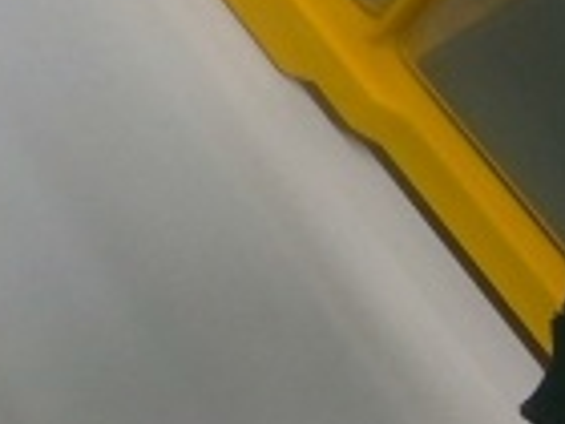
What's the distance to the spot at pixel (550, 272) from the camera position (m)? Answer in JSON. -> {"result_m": 0.229}
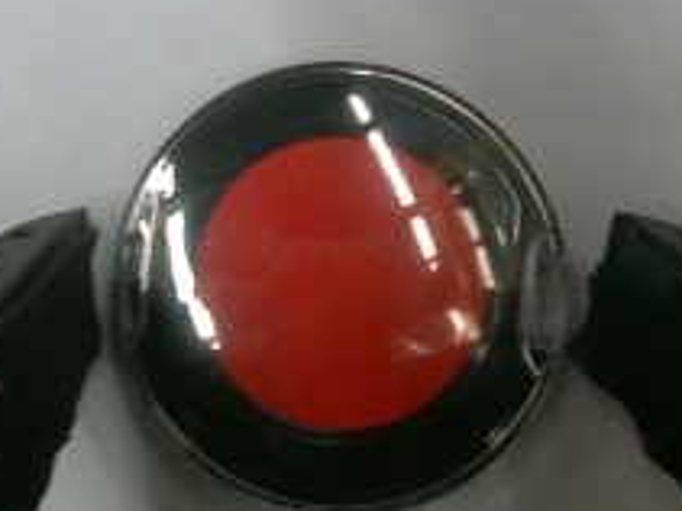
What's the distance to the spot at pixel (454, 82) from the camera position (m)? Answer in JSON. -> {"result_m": 0.110}
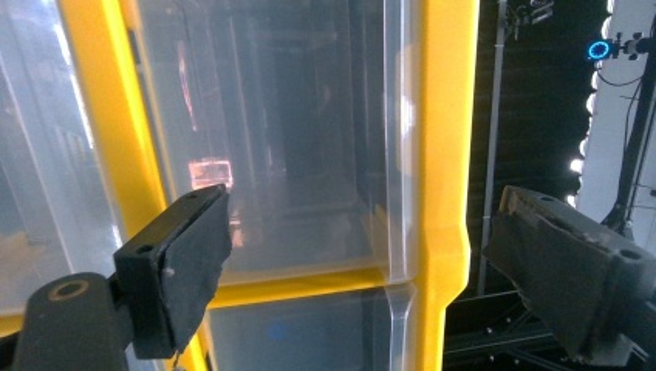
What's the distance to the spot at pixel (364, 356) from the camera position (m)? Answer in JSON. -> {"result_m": 0.139}
